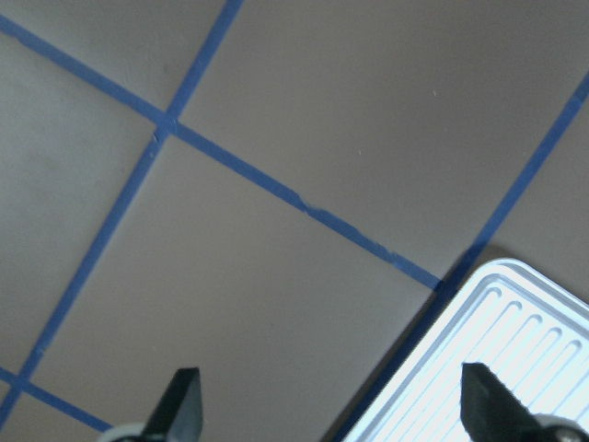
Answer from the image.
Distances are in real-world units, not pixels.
<question>Please compute the straight-line distance between point 375,272 and point 14,322.</question>
<answer>About 28.1 centimetres.</answer>
<question>If you stretched a string from point 191,322 straight to point 400,404, how long would it be?</question>
<answer>I'd say 17.8 centimetres.</answer>
<question>What's the range from the camera to point 400,404?</question>
<answer>34.2 centimetres, roughly.</answer>
<question>At what distance from the camera does point 375,272 appear?</question>
<answer>It's 32.3 centimetres away.</answer>
<question>Compute the norm of the vector from point 570,145 to point 334,260.</question>
<answer>It's about 18.8 centimetres.</answer>
